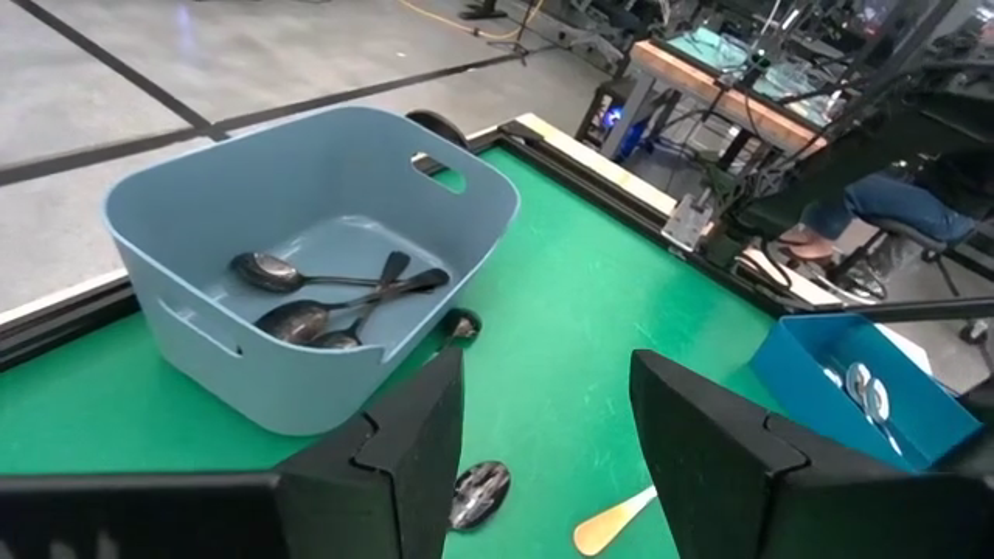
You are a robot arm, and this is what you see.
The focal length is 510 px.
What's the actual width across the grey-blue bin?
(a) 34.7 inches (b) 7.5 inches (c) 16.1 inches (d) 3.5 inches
b

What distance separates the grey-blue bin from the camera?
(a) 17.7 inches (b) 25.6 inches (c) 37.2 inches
a

